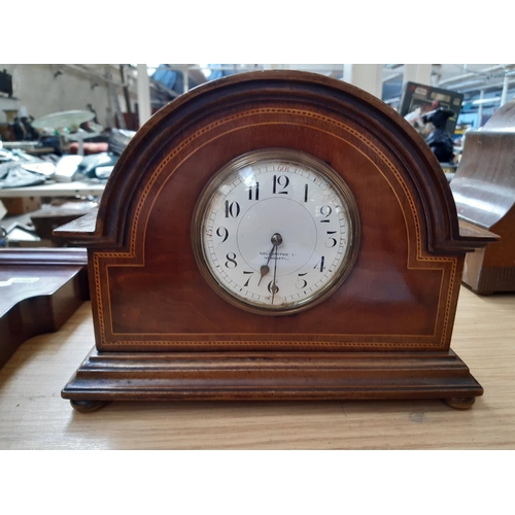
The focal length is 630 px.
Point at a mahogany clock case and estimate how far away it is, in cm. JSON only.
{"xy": [308, 340], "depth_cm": 38.7}
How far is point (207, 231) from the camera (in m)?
0.369
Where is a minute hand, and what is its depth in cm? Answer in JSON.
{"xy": [275, 275], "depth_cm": 37.9}
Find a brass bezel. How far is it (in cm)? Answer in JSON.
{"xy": [290, 159], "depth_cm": 36.0}
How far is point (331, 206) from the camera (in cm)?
36.7
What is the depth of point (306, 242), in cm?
37.3
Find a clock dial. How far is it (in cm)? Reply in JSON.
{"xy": [275, 232], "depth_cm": 37.0}
